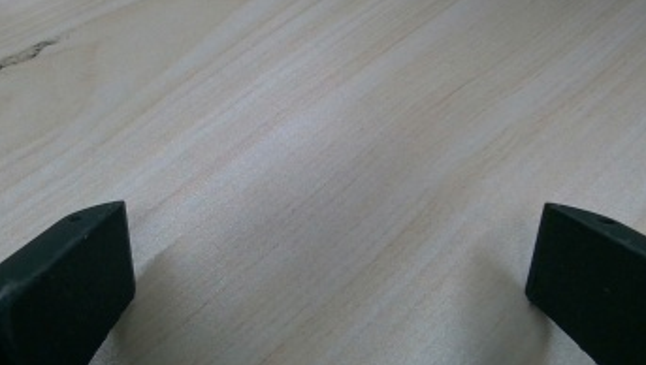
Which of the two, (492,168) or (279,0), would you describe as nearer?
(492,168)

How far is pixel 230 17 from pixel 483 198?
0.098 meters

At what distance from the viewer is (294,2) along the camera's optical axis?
142mm

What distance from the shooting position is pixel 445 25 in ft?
0.461

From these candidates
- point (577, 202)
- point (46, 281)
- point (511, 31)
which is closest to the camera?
point (46, 281)

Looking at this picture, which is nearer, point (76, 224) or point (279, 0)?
point (76, 224)

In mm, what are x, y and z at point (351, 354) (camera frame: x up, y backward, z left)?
(-38, -91, -6)

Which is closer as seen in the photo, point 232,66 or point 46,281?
point 46,281

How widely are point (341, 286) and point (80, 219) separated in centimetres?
5.8

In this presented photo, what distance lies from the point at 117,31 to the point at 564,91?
5.64 inches

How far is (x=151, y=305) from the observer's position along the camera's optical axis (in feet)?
0.302

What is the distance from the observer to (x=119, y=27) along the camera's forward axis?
13.2 centimetres

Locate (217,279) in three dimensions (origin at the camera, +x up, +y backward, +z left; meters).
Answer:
(-0.023, -0.096, 0.025)

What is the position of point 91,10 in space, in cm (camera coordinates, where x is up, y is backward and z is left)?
(5.9, -13.5, 8.0)

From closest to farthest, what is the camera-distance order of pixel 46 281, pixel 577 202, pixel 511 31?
pixel 46 281 < pixel 577 202 < pixel 511 31

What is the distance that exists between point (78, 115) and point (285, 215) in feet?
0.226

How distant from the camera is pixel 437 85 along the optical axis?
128mm

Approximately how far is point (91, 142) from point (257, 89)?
5.0 cm

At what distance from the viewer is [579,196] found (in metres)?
0.113

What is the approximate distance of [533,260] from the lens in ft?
0.290

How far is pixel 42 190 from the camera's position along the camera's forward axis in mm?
103

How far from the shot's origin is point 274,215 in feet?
0.343

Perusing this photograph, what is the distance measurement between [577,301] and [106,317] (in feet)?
0.283
